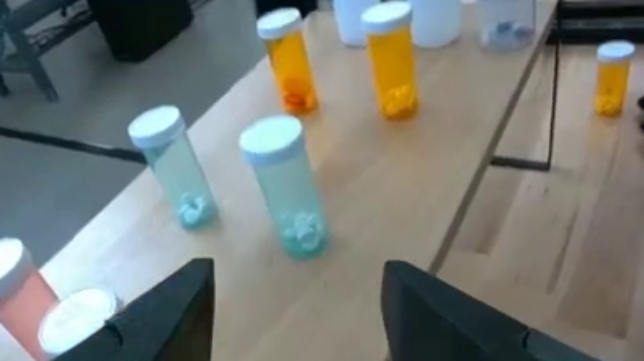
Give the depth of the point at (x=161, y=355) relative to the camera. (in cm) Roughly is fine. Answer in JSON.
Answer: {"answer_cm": 6}
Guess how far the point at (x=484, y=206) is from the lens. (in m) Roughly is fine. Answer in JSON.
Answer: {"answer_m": 0.45}
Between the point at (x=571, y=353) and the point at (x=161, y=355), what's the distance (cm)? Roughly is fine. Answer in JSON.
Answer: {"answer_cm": 5}
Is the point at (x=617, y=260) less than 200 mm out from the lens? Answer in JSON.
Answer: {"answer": false}
